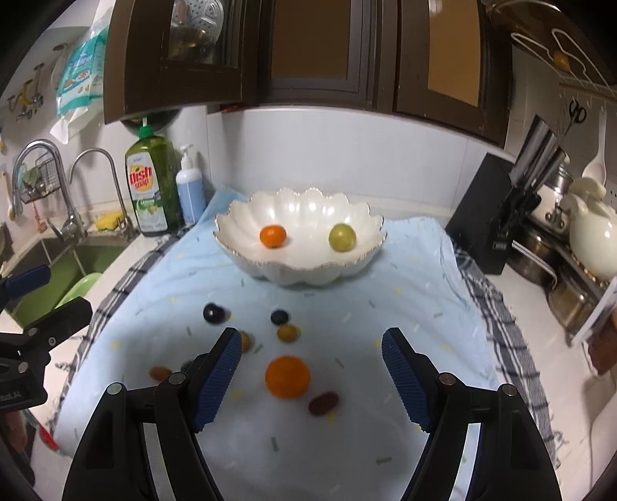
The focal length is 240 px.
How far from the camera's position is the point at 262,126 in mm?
431

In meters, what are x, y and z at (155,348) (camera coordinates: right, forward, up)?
(-0.196, 0.238, -0.105)

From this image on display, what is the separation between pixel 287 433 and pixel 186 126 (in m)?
0.591

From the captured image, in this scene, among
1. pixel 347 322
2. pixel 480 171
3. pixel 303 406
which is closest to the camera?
pixel 303 406

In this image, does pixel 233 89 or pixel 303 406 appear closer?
pixel 303 406

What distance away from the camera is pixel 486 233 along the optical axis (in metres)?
0.364

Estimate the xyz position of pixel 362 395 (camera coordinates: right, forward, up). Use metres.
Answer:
(0.053, 0.216, -0.136)

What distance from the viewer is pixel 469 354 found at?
0.816 ft

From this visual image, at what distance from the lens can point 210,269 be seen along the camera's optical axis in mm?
368

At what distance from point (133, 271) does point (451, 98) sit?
80.6cm

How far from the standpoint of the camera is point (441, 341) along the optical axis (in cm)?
27.0

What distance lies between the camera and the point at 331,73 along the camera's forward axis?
18.43 inches

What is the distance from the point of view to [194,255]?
0.401m

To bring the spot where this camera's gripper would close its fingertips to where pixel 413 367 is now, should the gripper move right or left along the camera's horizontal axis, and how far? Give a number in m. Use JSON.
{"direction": "right", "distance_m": 0.038}

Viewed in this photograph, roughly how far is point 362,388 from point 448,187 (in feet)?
1.651

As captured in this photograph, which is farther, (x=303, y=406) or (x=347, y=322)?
(x=347, y=322)

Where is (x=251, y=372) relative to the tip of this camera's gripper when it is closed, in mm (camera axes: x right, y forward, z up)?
(-67, 106, -80)

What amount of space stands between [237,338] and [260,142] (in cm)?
46.1

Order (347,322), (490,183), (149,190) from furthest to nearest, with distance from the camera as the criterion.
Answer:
(149,190)
(490,183)
(347,322)

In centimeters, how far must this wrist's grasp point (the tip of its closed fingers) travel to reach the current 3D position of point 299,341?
15.5

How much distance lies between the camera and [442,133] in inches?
16.29

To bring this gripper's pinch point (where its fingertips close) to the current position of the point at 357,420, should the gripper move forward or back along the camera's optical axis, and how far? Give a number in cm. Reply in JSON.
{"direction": "forward", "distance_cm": 6.5}

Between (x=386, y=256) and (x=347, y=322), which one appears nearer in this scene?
(x=347, y=322)

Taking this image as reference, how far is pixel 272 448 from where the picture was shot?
0.167 metres

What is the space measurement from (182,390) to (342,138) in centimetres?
50.1

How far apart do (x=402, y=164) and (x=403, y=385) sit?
0.502 m

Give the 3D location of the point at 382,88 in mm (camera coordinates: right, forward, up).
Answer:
(163, 418, 408)
